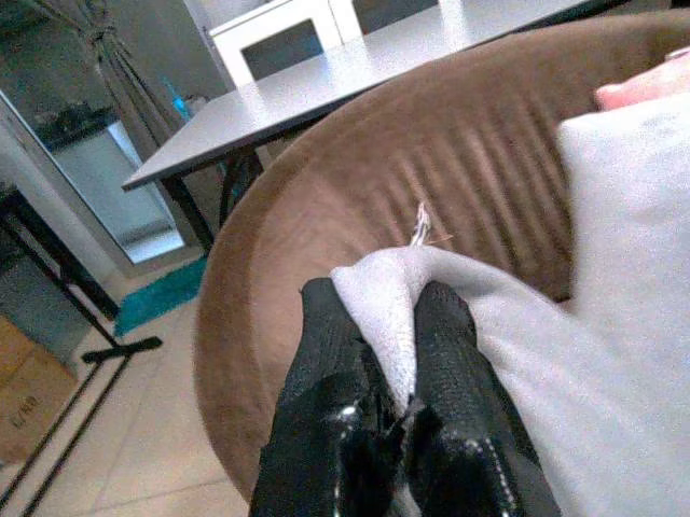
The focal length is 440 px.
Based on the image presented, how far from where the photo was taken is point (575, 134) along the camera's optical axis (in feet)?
1.44

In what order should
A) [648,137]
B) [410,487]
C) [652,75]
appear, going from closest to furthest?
[410,487], [648,137], [652,75]

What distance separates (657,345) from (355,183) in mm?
371

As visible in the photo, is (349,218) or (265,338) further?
(349,218)

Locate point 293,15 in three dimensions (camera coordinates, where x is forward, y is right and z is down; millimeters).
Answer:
(1223, -148, -673)

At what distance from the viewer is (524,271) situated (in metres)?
0.60

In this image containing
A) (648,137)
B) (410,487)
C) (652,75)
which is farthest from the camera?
(652,75)

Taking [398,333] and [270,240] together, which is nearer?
[398,333]

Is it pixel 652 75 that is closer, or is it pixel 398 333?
pixel 398 333

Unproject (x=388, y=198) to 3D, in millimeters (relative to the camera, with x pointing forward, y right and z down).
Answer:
(575, 56, -73)

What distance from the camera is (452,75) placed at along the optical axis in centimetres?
60.7

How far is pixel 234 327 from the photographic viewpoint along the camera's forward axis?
1.492 ft

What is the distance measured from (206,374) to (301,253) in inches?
6.60

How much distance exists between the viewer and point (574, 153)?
43.3 cm

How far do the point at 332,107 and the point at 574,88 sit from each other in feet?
1.19

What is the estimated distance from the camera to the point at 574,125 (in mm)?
444

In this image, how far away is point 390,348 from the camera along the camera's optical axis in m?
0.07

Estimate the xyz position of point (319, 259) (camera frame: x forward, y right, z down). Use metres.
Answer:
(0.523, -0.032, 0.006)

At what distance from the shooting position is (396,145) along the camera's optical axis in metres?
0.59

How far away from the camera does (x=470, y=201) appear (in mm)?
584

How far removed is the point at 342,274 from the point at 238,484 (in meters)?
0.41

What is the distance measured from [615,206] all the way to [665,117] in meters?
0.08

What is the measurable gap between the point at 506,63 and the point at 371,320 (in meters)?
0.63
